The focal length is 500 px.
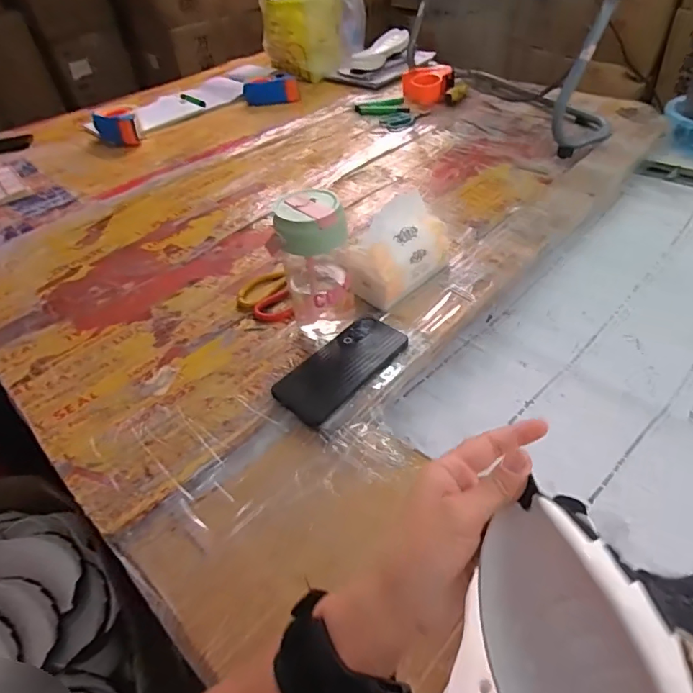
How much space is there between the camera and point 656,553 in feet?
1.499

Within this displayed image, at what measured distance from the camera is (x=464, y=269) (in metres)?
0.712

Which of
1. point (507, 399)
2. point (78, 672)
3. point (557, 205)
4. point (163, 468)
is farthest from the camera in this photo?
point (557, 205)

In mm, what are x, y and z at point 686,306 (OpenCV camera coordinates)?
(497, -58, 683)

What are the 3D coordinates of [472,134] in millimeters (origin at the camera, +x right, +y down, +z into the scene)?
(288, -482, 1084)

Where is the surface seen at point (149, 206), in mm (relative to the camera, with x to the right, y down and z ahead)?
(-377, -274, 979)

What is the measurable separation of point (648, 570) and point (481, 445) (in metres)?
0.295

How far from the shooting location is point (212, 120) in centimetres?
131.2

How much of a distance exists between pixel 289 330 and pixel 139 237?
39.8cm

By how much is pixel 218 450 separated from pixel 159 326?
251 millimetres

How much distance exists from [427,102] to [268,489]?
43.50 inches

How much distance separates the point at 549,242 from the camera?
2.590 ft

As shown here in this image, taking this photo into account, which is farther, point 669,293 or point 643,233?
point 643,233

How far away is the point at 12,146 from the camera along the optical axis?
4.131ft

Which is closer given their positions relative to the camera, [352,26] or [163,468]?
[163,468]

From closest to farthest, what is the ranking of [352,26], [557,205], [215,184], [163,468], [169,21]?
[163,468] → [557,205] → [215,184] → [352,26] → [169,21]

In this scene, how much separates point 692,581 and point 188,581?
0.458 m

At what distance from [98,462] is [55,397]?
0.138m

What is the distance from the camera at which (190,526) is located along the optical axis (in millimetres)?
509

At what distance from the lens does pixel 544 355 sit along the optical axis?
657mm

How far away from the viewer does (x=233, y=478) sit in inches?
21.18

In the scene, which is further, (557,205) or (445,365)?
(557,205)

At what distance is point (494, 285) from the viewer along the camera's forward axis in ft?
2.259
